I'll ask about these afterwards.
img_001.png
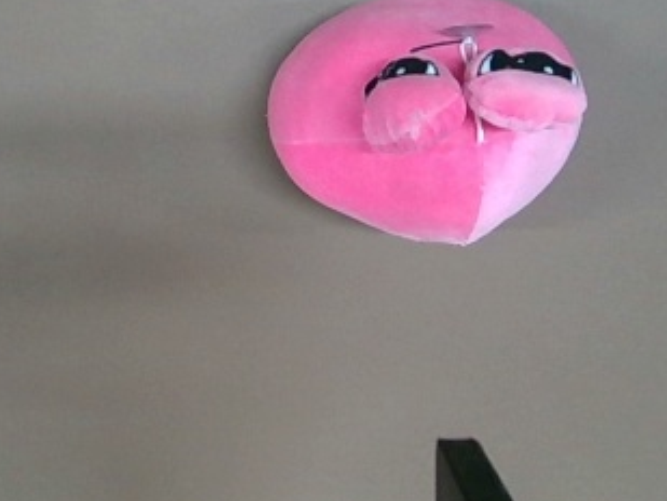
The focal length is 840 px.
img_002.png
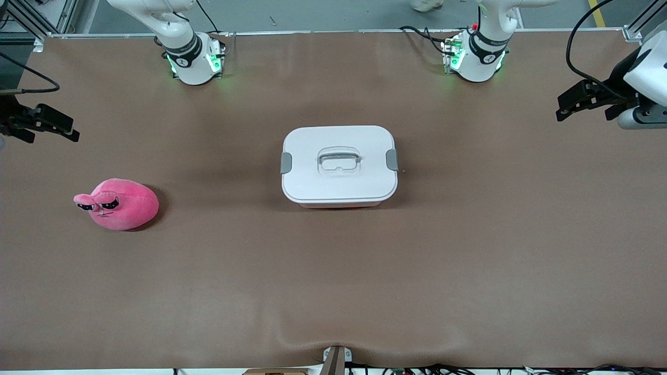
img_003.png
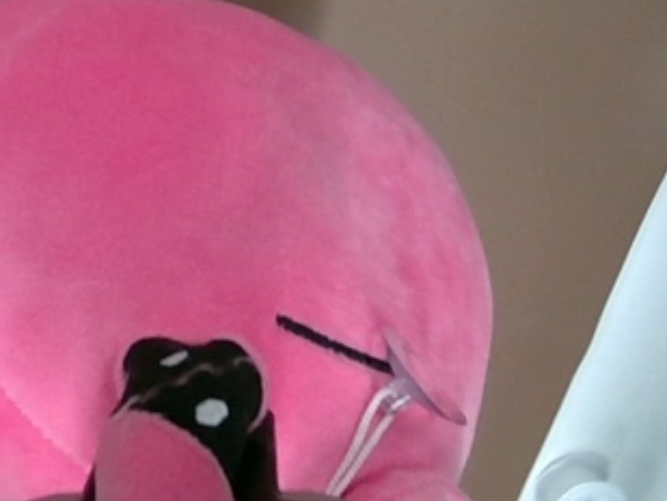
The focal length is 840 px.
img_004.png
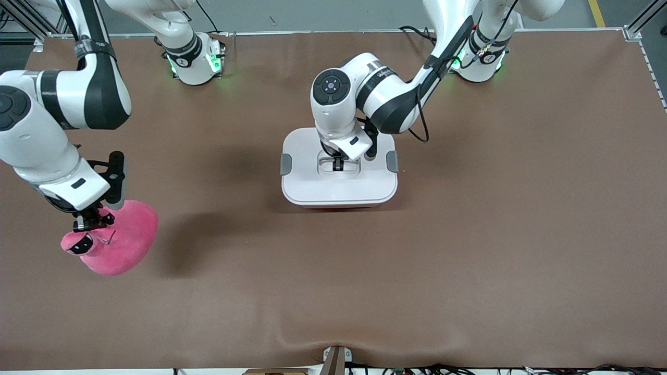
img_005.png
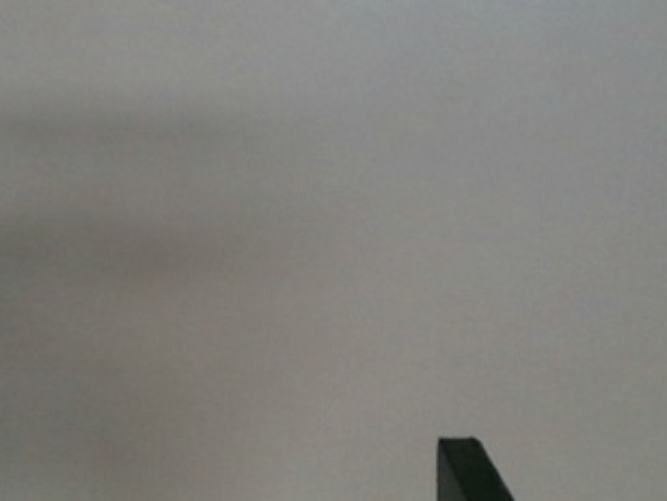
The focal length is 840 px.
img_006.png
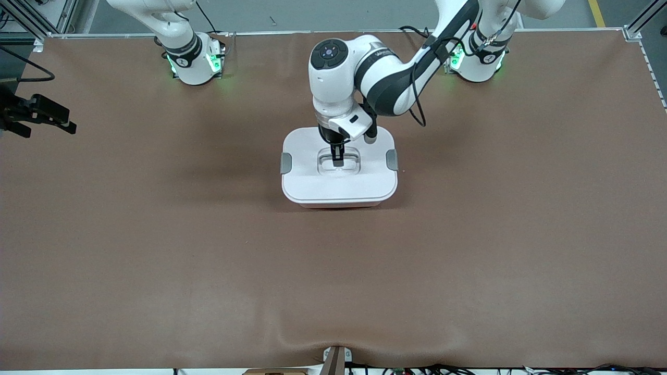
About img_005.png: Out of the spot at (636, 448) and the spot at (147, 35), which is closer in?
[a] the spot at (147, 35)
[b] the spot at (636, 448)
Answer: a
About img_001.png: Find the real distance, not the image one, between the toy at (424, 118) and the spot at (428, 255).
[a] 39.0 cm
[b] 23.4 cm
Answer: b
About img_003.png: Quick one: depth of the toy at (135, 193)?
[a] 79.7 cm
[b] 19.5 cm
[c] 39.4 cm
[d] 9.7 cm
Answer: b
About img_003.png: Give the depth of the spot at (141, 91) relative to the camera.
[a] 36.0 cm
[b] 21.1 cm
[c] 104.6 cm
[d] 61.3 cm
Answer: b
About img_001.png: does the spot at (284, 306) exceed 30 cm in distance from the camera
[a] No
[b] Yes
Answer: b
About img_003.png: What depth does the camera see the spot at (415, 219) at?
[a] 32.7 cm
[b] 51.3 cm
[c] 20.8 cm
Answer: c
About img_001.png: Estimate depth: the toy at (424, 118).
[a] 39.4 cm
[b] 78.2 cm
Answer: a
